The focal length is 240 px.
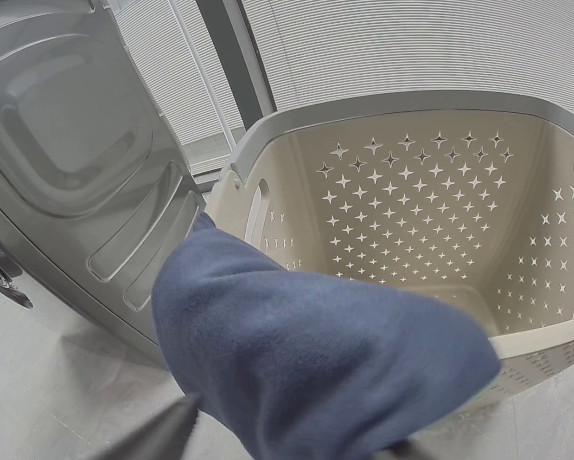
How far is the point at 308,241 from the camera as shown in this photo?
0.35 meters

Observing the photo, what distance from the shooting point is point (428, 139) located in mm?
263

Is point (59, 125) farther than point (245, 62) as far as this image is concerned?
No

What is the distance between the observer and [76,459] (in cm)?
25.4

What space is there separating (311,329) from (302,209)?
0.26 meters

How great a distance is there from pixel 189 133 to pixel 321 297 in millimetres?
999

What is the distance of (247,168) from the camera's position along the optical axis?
21.0cm

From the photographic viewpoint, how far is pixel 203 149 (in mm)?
938

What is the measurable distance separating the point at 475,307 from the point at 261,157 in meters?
0.45

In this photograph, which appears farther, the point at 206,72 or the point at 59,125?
the point at 206,72

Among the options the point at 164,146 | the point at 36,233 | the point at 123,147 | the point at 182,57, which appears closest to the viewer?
the point at 36,233

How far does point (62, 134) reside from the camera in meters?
0.24

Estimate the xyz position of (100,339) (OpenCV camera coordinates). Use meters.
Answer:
(-0.525, 0.293, 0.510)

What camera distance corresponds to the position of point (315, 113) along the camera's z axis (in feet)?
0.84

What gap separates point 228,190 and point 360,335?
0.14m

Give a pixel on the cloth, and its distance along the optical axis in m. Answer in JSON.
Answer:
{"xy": [313, 361], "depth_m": 0.062}

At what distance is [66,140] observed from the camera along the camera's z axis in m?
0.24

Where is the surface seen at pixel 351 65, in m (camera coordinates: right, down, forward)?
(0.210, -0.523, 0.699)
